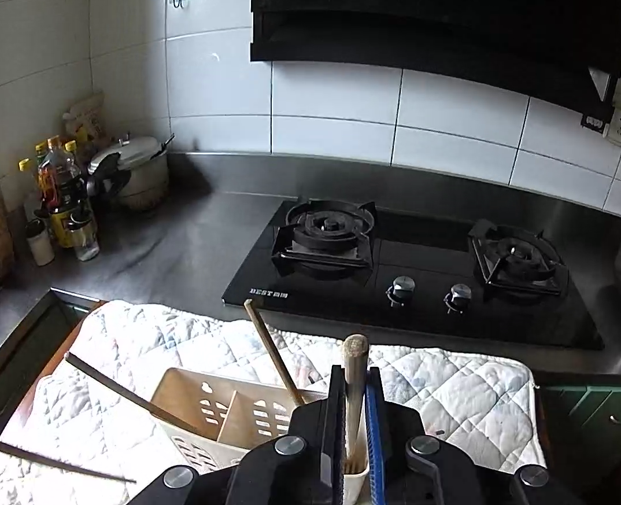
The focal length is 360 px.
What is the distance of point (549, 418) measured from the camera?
1.752 feet

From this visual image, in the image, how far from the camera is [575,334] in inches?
21.25

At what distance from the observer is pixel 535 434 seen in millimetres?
362

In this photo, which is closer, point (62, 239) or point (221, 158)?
point (62, 239)

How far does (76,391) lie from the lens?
1.357 ft

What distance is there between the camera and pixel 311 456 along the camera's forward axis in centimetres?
7.5

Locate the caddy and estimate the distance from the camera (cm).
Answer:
[211,417], 33.4 cm

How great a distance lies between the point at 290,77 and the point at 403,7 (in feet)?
1.13

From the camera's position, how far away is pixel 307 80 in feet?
2.77

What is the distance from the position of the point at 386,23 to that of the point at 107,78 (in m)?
0.88

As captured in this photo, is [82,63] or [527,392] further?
[82,63]

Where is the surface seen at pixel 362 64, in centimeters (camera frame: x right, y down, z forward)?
(10.7, -43.7, 73.6)

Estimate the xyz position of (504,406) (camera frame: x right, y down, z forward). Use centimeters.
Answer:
(26.3, 20.8, 40.1)

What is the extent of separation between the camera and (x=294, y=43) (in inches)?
29.04

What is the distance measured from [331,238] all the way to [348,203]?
0.475ft

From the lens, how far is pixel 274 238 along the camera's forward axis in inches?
31.88

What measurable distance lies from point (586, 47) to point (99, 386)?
1.16 meters

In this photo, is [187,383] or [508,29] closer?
[187,383]
